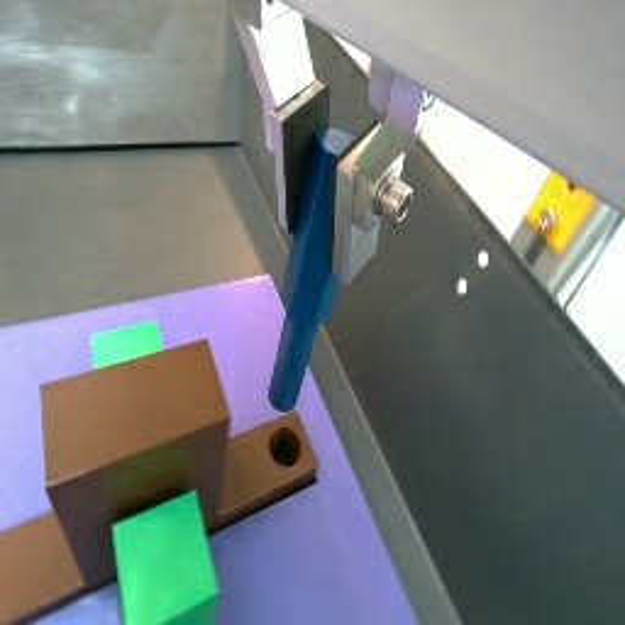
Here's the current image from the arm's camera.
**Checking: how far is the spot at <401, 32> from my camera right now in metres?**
0.074 meters

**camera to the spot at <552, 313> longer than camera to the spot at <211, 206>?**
no

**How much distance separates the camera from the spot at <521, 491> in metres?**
0.227 meters

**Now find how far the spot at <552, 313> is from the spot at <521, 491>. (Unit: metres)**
0.082 meters

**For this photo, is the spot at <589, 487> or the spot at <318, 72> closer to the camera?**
the spot at <589, 487>

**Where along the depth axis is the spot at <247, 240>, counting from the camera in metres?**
0.403 meters

